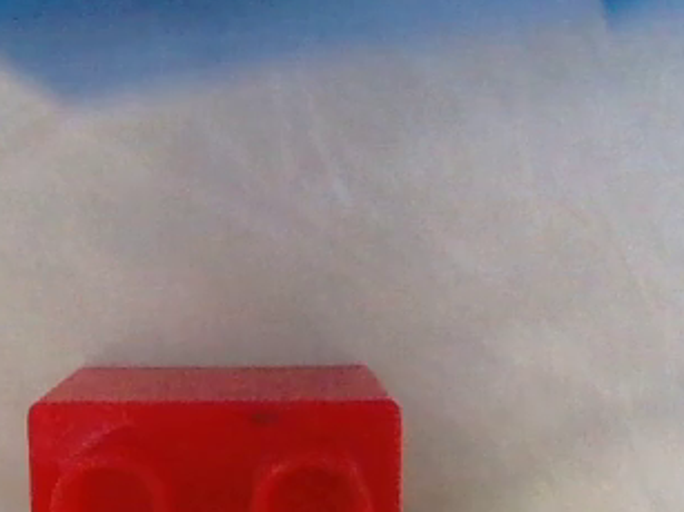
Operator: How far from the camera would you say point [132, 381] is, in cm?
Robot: Roughly 7.9 cm.
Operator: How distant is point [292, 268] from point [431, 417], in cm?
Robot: It comes to 2.1 cm.
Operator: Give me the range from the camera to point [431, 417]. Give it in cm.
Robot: 9.2 cm.
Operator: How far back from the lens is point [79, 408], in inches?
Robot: It's roughly 2.7 in from the lens.
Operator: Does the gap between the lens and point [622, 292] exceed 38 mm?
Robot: Yes.
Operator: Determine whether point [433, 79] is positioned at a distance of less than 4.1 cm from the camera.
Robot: No.
